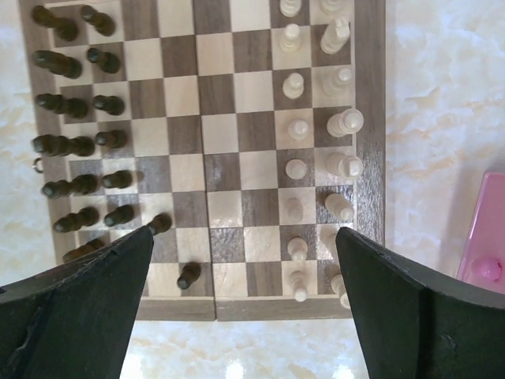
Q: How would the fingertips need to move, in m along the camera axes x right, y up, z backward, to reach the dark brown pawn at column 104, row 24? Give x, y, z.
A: (-0.109, 0.148, -0.083)
